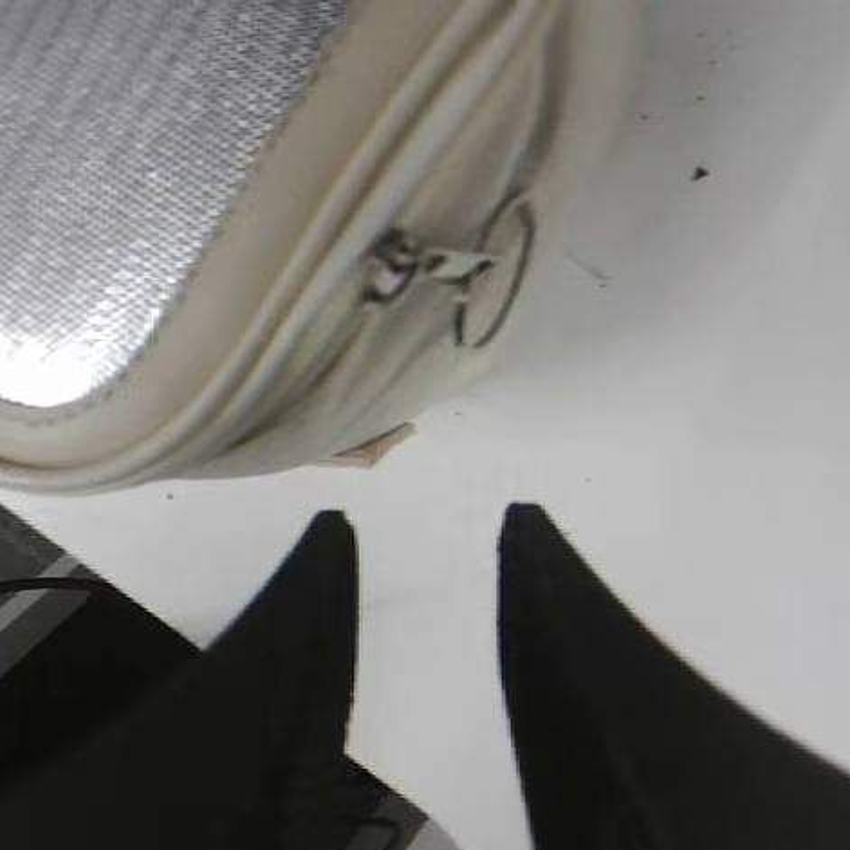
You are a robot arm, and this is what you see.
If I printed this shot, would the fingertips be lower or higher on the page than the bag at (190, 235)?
The fingertips are lower in the shot.
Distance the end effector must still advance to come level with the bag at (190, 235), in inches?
I'd say 0.9 in.
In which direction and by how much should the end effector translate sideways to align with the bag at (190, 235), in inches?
About 1.3 in to the left.
